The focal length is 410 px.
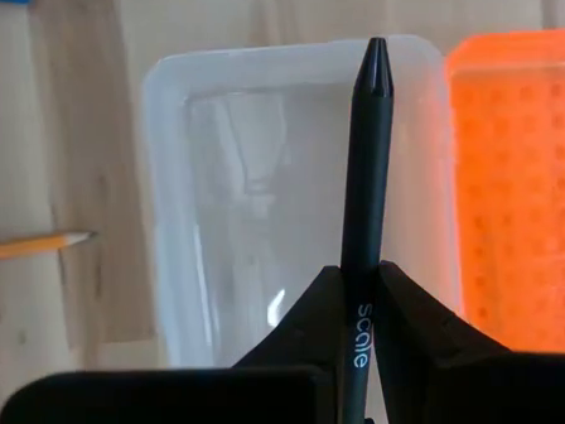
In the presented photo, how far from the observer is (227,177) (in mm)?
211

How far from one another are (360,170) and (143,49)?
0.160 meters

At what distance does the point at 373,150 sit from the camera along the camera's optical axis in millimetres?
90

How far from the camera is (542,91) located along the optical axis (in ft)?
0.688

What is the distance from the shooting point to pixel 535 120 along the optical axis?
0.211 m

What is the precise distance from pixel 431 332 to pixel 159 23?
0.656 ft

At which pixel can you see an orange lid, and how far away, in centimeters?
(560, 197), 21.4 centimeters

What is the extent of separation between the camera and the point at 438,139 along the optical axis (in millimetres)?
201

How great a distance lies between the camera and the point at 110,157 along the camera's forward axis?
0.689 feet

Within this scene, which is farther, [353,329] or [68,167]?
[68,167]

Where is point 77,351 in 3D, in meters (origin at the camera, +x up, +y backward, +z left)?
(-0.072, -0.217, 0.105)

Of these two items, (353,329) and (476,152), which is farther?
(476,152)

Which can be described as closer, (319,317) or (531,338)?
(319,317)

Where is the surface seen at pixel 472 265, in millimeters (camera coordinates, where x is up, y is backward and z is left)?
(-30, -216, -104)

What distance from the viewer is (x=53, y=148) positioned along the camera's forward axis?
0.685 ft

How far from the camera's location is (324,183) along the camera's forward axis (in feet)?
0.697

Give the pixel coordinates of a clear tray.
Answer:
[233, 197]

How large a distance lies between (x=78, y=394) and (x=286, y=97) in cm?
18.8

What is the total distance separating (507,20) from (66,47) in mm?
229
